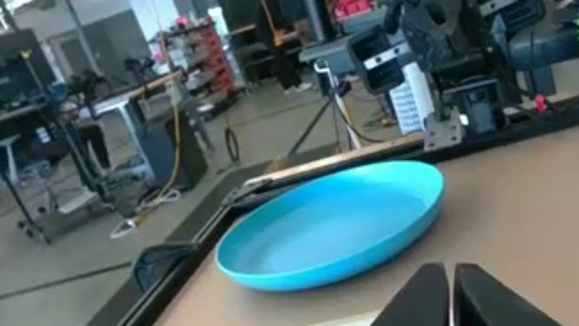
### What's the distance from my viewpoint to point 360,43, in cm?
57.3 cm

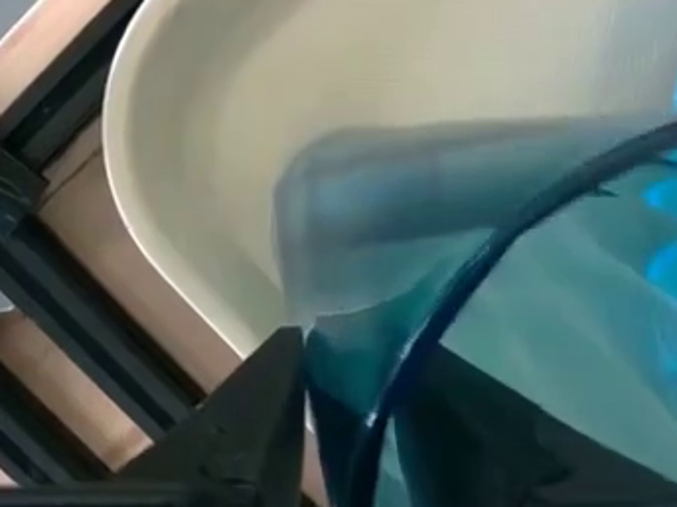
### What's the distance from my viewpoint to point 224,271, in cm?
25.1 cm

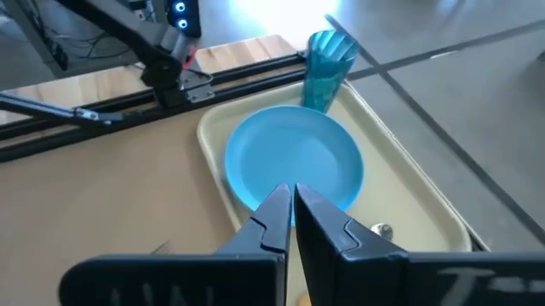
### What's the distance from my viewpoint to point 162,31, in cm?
46.6 cm

